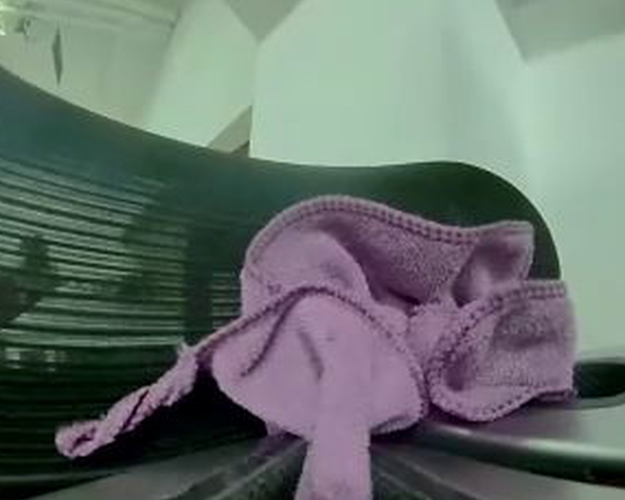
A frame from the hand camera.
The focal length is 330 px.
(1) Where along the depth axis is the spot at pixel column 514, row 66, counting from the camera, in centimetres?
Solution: Estimated at 31.8 centimetres.
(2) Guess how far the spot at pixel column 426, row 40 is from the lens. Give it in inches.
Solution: The camera is 10.7 inches from the spot at pixel column 426, row 40.
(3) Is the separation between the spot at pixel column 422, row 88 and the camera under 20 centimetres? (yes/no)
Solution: No.
